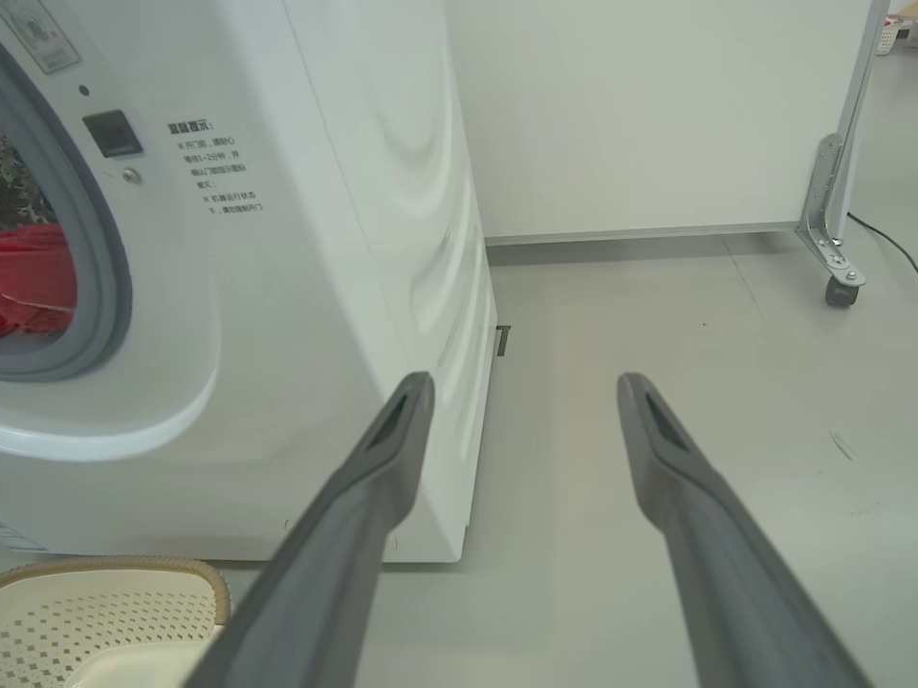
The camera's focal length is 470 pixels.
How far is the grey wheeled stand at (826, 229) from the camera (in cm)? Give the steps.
Actual size ~ 26.8 cm
Opposite edges: (815, 160), (839, 305)
Apparent size = sqrt((839 - 815)**2 + (305 - 160)**2) = 147 px
Distance = focal length * actual size / apparent size = 470 * 26.8 / 147 = 85.7 cm
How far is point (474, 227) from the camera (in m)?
0.704
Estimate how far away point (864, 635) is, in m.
0.436
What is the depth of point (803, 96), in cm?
74.4
